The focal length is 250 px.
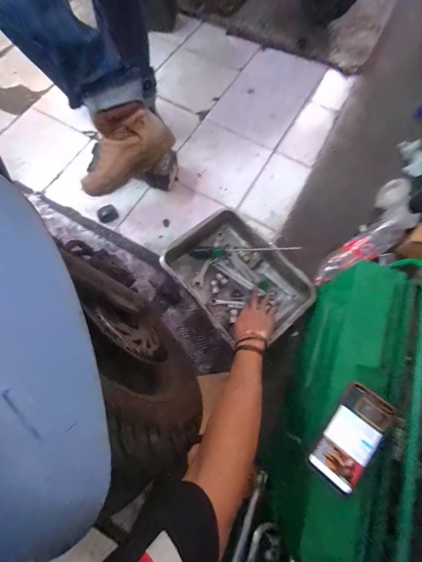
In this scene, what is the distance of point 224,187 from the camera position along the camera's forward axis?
0.85 m

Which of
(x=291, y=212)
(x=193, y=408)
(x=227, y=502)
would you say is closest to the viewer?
(x=227, y=502)

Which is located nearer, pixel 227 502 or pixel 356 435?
pixel 227 502

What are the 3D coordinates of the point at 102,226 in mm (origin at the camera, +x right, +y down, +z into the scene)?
(-349, -175, 789)

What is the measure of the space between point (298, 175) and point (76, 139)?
81.1 centimetres

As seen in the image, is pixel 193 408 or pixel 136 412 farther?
pixel 193 408

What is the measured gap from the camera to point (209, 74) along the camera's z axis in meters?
1.08

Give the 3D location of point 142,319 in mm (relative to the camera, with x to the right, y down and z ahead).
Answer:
(-128, 72, 460)

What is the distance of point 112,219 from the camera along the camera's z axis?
794 mm

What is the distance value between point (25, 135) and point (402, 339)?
4.278 ft

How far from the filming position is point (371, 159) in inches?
35.81

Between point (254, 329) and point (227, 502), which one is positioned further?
point (254, 329)

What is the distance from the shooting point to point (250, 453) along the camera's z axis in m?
0.33

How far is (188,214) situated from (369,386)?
0.66m

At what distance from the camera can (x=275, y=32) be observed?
44.05 inches

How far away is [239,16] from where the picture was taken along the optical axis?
3.651 ft

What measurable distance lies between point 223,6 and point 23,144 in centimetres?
106.4

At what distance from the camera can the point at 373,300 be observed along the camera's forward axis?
21.24 inches

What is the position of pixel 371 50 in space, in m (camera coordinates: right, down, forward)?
(0.674, -0.966, 1.029)

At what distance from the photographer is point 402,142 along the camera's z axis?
91.7 cm

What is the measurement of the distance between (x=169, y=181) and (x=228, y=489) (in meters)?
0.79

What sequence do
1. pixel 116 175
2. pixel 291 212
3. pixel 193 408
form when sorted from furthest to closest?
pixel 291 212
pixel 116 175
pixel 193 408

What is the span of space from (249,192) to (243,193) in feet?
0.07
